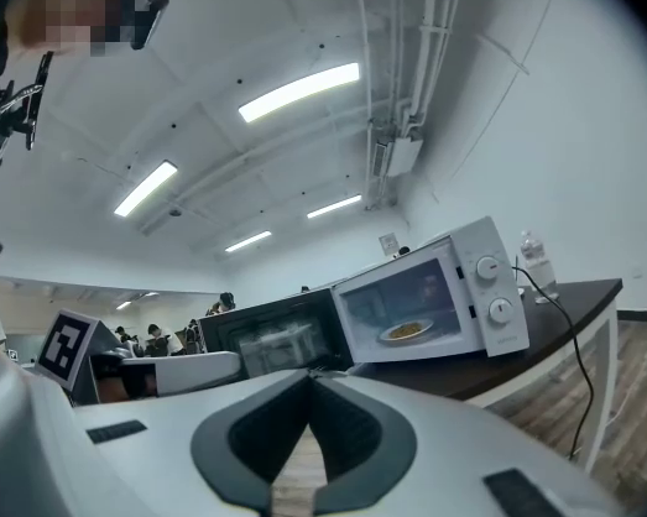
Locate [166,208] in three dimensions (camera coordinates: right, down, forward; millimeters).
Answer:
(-2994, -1047, 2893)

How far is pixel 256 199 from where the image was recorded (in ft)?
12.21

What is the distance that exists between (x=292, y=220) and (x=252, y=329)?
184.24 inches

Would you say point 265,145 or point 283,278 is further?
point 283,278

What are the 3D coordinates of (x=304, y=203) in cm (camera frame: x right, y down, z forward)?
(-43.2, -131.9, 439.4)

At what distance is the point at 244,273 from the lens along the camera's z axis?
16.324ft

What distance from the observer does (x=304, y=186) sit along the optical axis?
12.614 feet

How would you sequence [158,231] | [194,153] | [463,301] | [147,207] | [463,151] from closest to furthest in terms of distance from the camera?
[463,301], [463,151], [194,153], [147,207], [158,231]

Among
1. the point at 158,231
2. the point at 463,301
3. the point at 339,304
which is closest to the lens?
the point at 463,301

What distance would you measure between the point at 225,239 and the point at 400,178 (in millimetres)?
4560

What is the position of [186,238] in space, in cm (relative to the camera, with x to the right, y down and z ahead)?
(-335.8, -57.3, 393.7)

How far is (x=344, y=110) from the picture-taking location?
2.39 meters

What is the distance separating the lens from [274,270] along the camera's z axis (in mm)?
4864

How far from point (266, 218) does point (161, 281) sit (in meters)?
2.85

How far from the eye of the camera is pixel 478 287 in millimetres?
277

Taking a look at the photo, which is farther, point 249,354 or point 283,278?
point 283,278

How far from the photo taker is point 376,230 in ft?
15.86

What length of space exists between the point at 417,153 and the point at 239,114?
2.82m

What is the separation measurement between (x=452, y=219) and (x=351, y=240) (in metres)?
2.46

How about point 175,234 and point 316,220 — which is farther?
point 316,220

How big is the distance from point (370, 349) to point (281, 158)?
10.516ft

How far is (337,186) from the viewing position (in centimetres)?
415.8

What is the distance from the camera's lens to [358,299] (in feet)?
2.03
